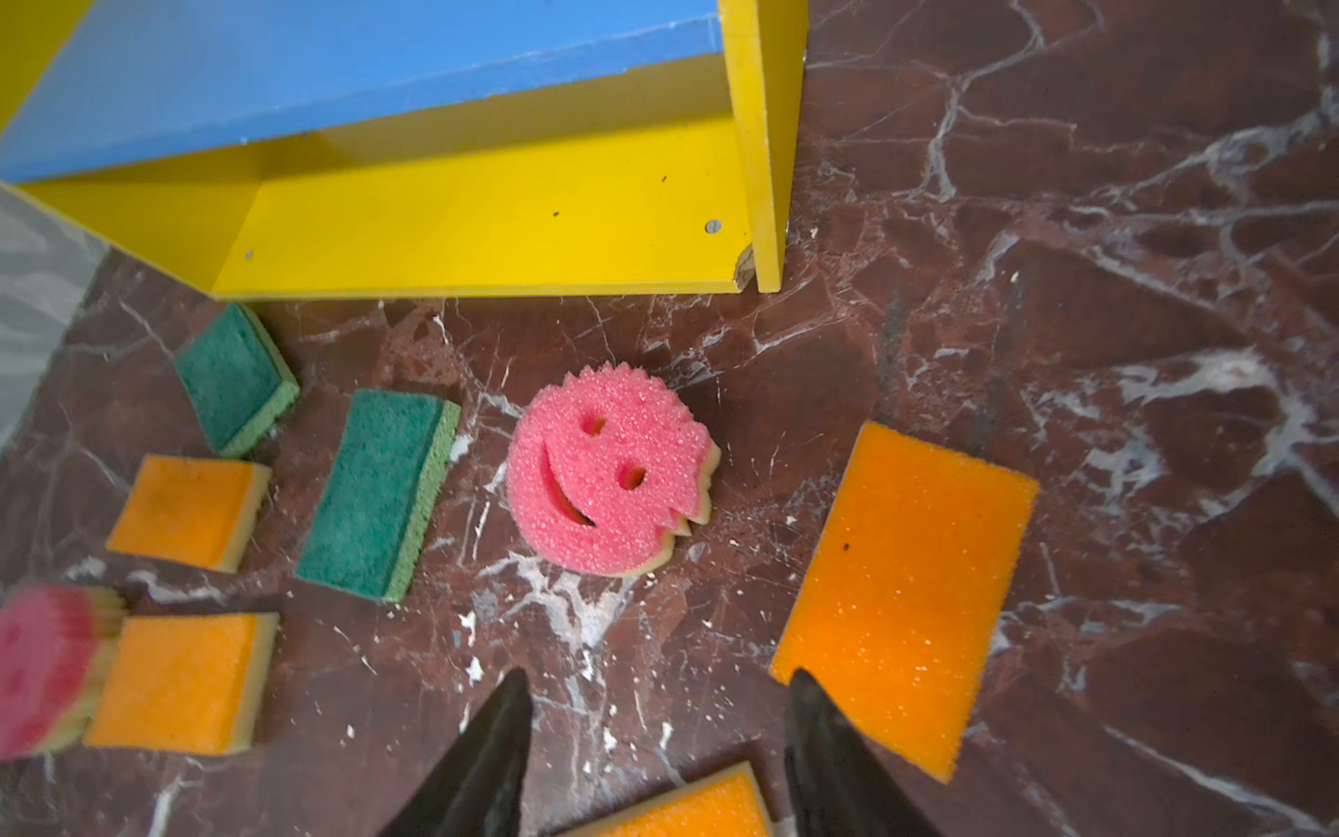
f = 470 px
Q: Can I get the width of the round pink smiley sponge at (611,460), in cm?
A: Roughly 9.8 cm
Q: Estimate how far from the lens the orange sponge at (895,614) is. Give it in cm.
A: Roughly 19.2 cm
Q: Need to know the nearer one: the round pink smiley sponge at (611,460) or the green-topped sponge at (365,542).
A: The round pink smiley sponge
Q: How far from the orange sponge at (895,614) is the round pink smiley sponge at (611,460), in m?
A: Roughly 0.138 m
